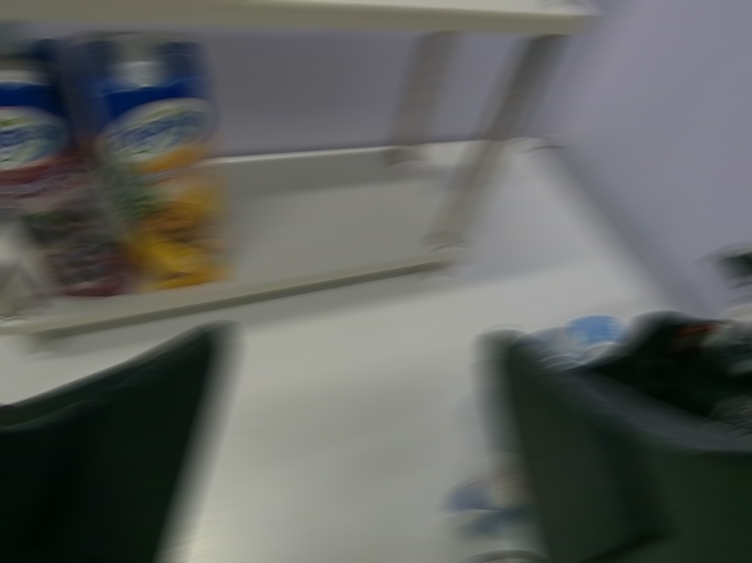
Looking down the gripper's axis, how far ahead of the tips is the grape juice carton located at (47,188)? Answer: 17.2 cm
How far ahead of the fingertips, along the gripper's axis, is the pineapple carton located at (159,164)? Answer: 20.1 cm
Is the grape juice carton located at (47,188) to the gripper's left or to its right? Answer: left
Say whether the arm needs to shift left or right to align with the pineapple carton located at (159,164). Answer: left
